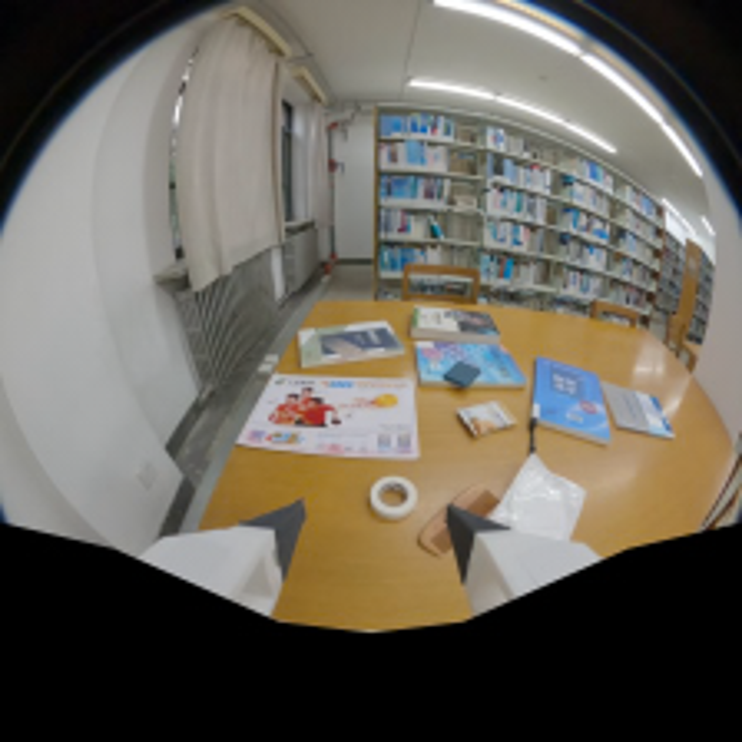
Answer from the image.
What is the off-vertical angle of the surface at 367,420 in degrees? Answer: 89
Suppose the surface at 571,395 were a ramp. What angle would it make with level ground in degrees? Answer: 0
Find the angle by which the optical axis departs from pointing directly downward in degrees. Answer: 56
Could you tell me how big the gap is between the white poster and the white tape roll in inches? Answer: 2.2
